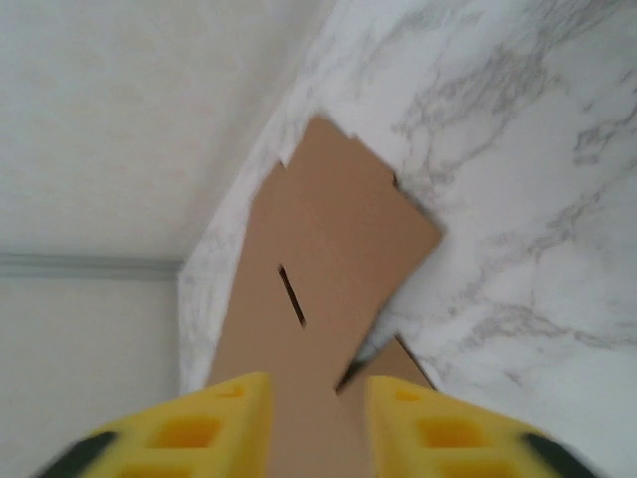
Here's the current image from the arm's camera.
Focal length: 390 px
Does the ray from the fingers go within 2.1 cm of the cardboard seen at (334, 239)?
no
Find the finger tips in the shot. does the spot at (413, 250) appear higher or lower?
higher
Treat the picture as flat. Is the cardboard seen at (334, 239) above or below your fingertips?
above
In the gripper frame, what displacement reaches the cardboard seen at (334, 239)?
0.8 cm right / 3.3 cm down / 16.2 cm forward
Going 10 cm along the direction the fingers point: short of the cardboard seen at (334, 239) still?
yes
